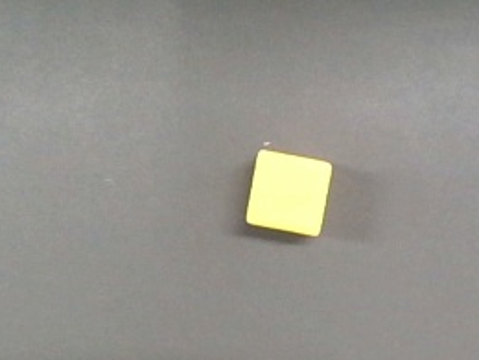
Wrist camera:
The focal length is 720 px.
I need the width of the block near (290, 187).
About 5.1 centimeters.

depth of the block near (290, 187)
About 47.0 centimeters.

